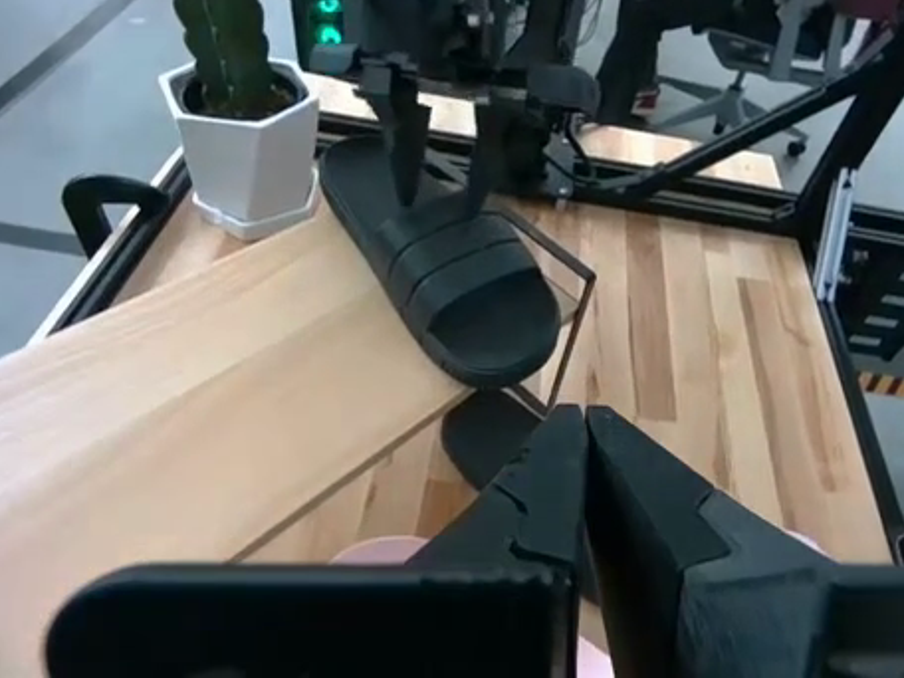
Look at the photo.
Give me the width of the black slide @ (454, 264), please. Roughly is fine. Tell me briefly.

The width across the black slide @ (454, 264) works out to 9 centimeters.

